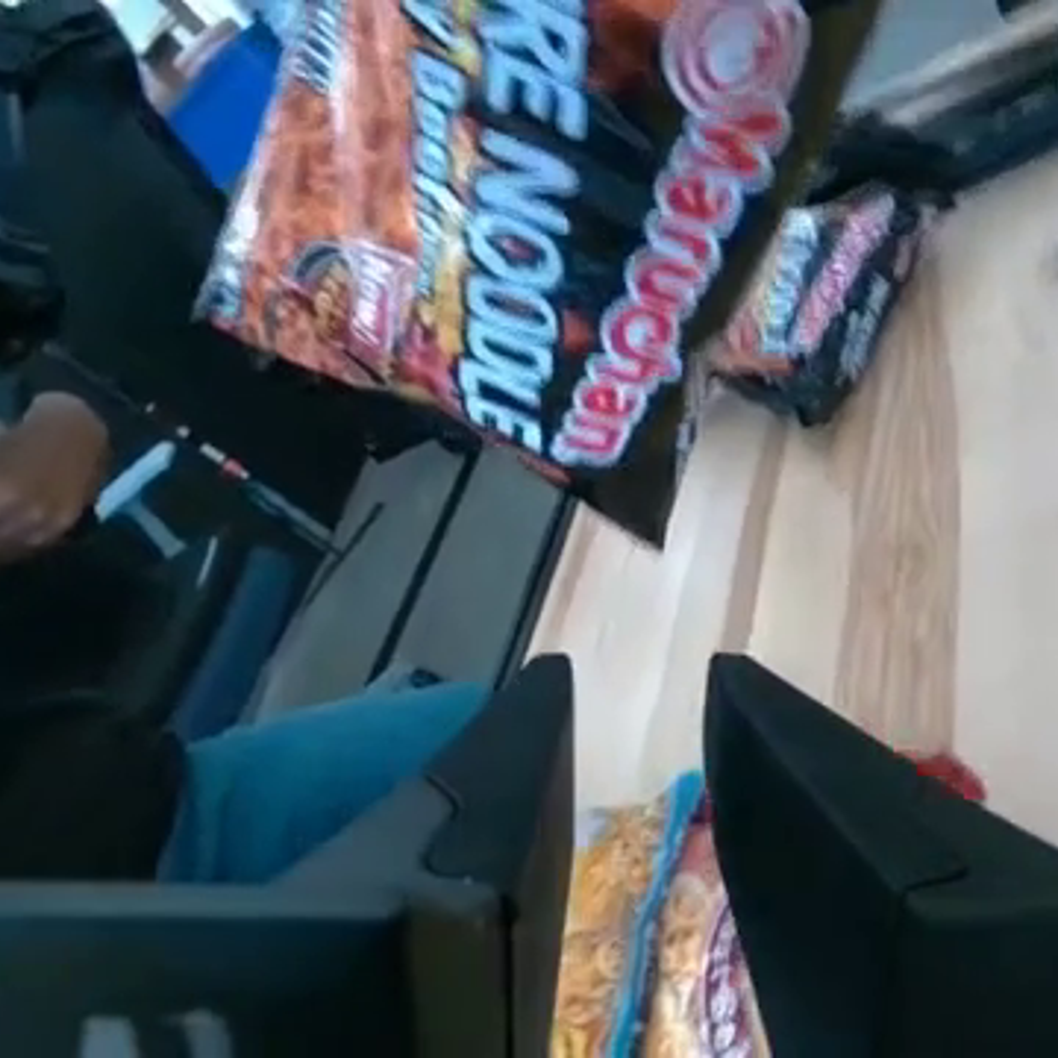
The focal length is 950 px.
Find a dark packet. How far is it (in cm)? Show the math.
Pixel: (524, 186)
Edges: (282, 73), (753, 267)
Size in pixels = √((753 - 282)² + (267 - 73)²) = 509 px
True size ≈ 10.2 cm
Distance = focal length · true size / size in pixels = 950 · 10.2 / 509 = 19.0 cm
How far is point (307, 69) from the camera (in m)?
0.186
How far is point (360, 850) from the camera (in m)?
0.063
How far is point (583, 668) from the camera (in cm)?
46.6
